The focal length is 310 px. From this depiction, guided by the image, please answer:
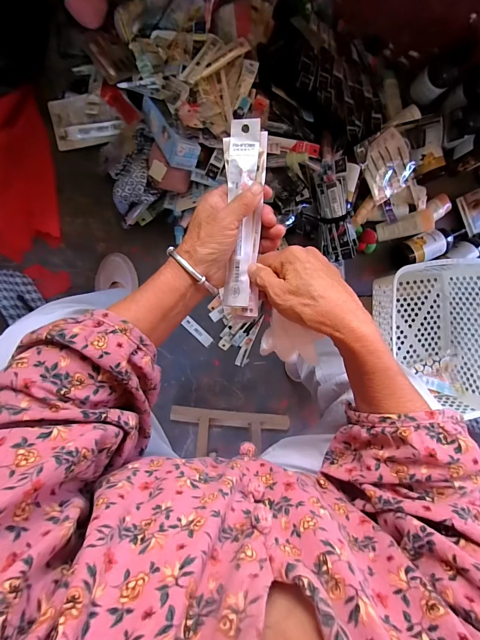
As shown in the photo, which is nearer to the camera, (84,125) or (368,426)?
(368,426)

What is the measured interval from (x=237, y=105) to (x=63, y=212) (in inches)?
17.88

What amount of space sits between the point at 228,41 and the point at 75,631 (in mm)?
830

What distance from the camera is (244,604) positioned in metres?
0.150

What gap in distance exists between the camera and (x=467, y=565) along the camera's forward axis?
0.643 feet

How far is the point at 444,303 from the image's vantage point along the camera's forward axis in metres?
0.649

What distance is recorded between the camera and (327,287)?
0.259 metres

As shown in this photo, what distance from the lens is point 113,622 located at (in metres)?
0.142

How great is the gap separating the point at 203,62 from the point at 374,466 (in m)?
0.697

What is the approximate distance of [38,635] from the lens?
0.402 feet

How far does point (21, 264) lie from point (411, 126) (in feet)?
3.099

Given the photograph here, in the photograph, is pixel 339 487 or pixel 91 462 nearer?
pixel 91 462

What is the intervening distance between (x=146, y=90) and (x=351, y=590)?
777 millimetres

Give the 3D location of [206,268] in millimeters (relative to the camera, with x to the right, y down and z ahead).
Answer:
(-30, -47, 282)

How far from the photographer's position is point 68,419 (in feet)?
0.753

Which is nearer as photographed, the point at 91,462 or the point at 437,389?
the point at 91,462

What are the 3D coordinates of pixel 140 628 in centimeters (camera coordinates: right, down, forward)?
(-4.4, 13.8, 13.8)

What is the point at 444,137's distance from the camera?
2.257 feet

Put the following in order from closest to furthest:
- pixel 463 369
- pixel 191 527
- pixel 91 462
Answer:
pixel 191 527, pixel 91 462, pixel 463 369

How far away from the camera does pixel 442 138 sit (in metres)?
0.690

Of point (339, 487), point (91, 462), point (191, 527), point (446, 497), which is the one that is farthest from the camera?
point (339, 487)

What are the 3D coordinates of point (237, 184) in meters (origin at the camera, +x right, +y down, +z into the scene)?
(-0.002, -0.130, 0.295)

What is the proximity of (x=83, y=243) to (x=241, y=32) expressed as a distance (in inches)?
21.36
